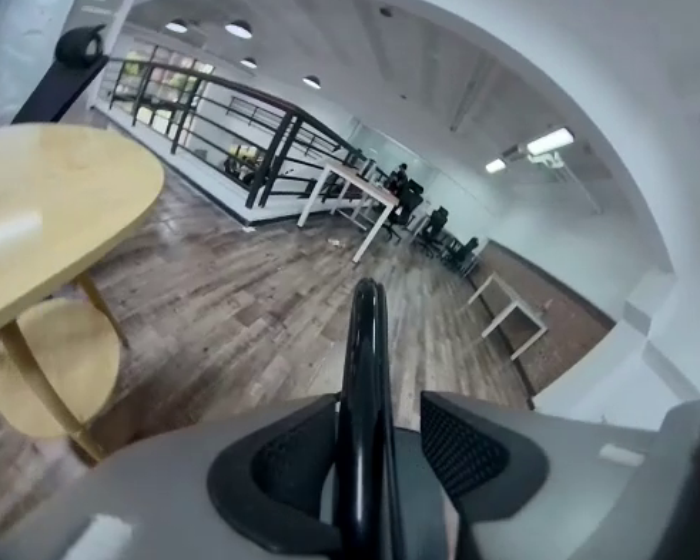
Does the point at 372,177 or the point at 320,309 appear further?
the point at 372,177

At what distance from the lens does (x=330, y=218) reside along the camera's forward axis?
9.943 ft

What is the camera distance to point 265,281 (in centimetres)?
133.0

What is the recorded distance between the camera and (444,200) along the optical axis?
5658 millimetres

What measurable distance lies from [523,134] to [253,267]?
5.36m

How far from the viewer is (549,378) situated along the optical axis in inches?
72.52

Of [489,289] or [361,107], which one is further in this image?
[361,107]

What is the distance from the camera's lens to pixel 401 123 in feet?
17.22

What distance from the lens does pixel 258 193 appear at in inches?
70.97

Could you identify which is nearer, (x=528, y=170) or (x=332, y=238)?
(x=332, y=238)

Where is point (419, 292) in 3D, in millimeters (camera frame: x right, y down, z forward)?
(899, 162, 2671)

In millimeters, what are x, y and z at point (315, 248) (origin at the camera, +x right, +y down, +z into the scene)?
(-328, -300, 2058)

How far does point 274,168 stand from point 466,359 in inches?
99.63

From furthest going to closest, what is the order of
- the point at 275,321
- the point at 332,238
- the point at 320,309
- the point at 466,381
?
the point at 332,238 > the point at 466,381 > the point at 320,309 > the point at 275,321

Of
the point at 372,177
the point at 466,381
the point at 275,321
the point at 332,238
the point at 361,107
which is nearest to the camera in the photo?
the point at 275,321

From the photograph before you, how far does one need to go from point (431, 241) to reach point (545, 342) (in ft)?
11.16

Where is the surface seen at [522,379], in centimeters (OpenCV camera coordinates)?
(236.4, 138.5, 222.8)

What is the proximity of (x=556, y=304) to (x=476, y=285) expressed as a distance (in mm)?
2608

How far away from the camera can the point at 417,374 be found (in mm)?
1352

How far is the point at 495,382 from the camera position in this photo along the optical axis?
1824 millimetres

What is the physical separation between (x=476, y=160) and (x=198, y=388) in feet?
22.94

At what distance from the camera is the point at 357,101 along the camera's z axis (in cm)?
532.7

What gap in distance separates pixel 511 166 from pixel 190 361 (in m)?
6.76
